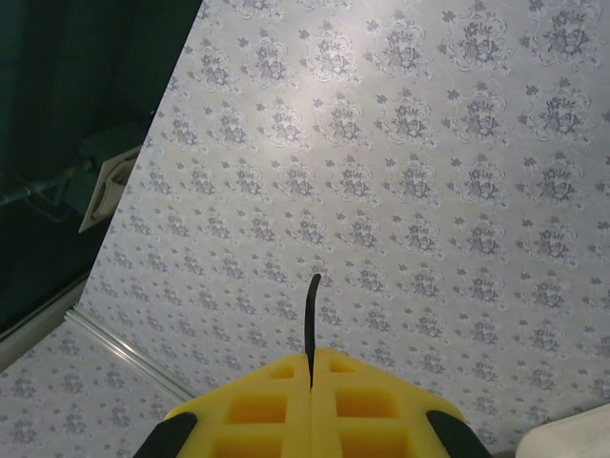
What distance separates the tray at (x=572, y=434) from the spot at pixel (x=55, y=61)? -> 3721 mm
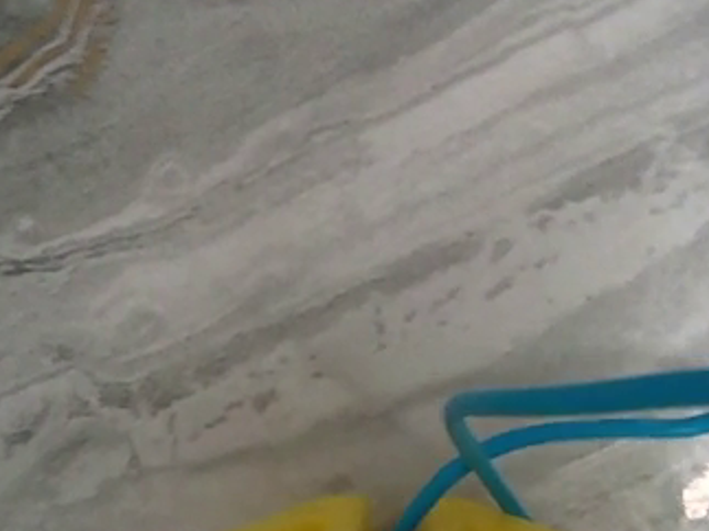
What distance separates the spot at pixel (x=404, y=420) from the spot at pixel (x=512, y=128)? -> 33 mm
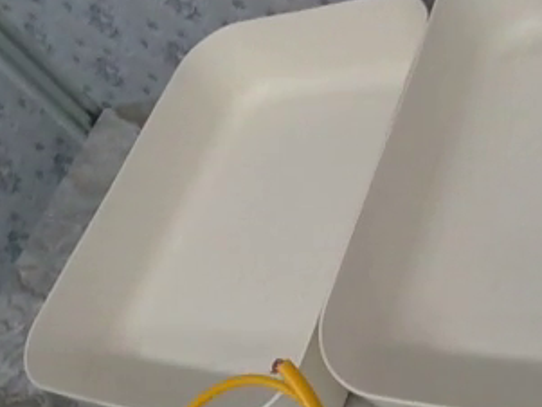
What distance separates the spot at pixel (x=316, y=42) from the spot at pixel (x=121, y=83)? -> 317 mm
